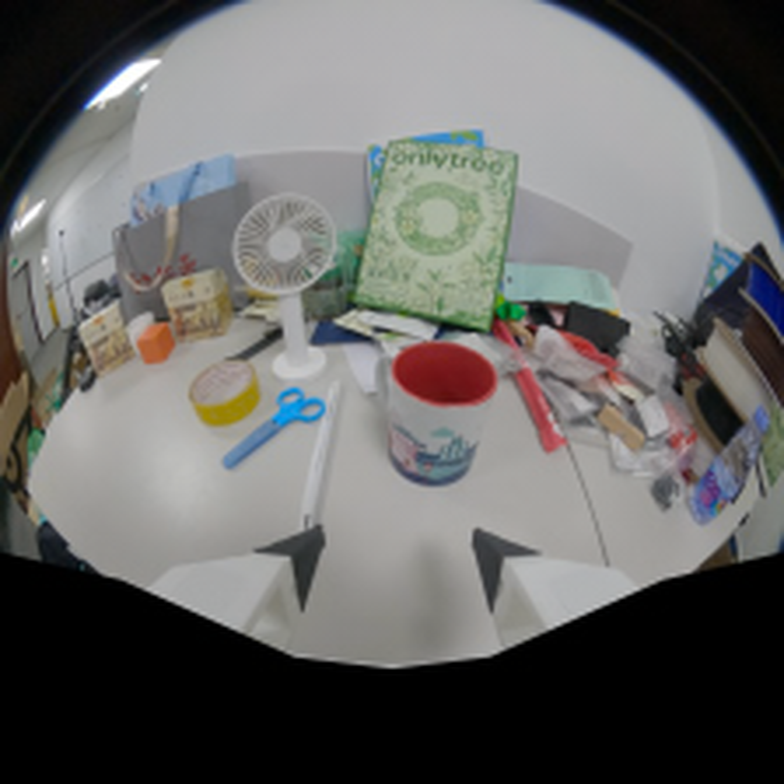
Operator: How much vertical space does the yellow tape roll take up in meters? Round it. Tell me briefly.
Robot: It stands 0.03 m high.
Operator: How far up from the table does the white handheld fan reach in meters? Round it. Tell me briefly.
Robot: I'd say 0.20 m.
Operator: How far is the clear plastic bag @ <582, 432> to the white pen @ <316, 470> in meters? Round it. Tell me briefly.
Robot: They're about 0.28 m apart.
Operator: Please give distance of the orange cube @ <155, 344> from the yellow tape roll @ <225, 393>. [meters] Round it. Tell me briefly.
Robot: About 0.18 m, straight-line.
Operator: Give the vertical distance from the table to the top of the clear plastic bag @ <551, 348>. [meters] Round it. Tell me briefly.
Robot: It reaches 0.07 m.
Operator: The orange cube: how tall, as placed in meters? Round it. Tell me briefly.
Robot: Its top is 0.05 m up.
